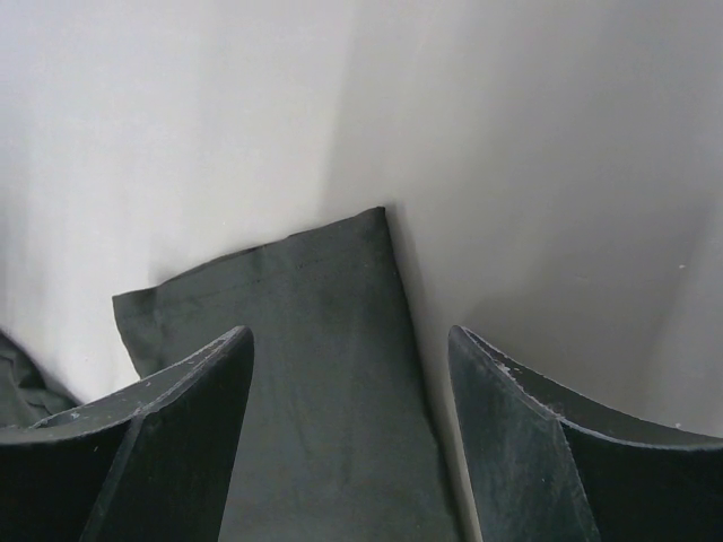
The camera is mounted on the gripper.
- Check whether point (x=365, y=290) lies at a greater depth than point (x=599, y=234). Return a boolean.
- True
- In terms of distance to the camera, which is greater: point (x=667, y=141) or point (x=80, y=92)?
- Point (x=80, y=92).
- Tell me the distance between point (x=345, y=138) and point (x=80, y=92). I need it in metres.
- Around 0.198m.
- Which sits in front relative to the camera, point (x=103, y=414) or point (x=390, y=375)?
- Closer: point (x=103, y=414)
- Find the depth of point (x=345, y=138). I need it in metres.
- About 0.168m.
